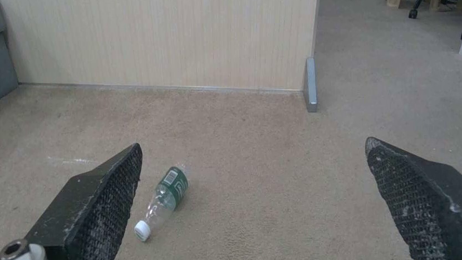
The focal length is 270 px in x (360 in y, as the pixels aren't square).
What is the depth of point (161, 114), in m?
0.962
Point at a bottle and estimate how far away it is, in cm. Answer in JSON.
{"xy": [165, 201], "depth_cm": 63.4}
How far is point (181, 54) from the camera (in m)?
1.057
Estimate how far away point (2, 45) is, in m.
1.066
